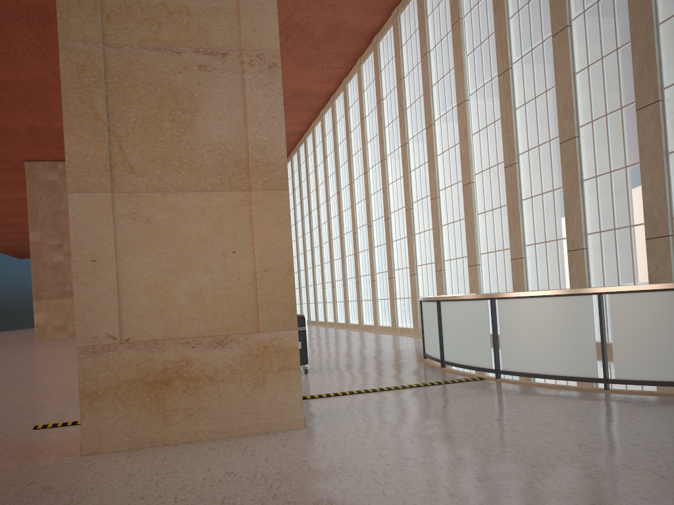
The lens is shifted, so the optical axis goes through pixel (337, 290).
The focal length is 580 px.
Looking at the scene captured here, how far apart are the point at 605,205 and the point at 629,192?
1.00m

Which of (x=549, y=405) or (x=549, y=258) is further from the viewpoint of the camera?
(x=549, y=258)

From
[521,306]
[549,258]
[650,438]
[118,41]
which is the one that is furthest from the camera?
[549,258]

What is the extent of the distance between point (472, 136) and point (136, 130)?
19.0 meters

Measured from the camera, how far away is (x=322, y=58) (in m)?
37.2

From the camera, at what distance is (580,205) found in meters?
18.1

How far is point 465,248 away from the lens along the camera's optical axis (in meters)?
25.7

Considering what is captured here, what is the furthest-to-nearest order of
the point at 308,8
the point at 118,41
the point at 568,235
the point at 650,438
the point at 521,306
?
the point at 308,8 → the point at 568,235 → the point at 521,306 → the point at 118,41 → the point at 650,438

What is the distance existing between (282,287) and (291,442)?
223 centimetres

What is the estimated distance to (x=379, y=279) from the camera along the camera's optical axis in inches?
1449

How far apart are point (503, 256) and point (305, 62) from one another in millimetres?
21865

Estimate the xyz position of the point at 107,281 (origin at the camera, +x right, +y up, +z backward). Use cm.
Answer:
(-311, 13, -791)

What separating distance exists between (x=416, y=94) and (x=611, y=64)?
14.1 metres

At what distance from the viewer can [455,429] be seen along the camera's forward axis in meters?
7.85

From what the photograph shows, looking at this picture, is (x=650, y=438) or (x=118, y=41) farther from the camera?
(x=118, y=41)

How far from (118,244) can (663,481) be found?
22.8 feet

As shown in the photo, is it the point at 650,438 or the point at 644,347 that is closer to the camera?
the point at 650,438

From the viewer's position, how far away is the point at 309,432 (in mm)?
8265

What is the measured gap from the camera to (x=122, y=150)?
804cm

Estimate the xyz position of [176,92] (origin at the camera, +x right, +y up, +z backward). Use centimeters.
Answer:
(-228, 282, -826)

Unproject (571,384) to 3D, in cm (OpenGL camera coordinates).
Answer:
(777, -310, -1928)

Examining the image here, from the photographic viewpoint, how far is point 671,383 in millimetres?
9227

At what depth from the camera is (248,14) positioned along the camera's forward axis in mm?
8546
